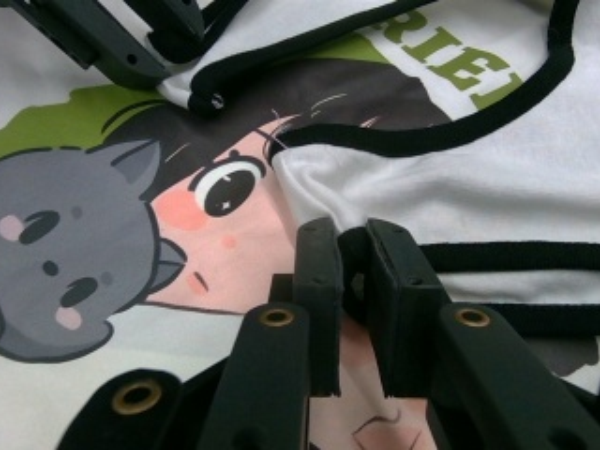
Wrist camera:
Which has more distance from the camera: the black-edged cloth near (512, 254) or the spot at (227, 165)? spot at (227, 165)
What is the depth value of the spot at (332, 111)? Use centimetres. 14
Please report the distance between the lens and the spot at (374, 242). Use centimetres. 9
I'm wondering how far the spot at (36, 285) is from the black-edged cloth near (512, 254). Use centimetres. 12
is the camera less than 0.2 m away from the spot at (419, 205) Yep.
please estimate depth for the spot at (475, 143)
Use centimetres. 13
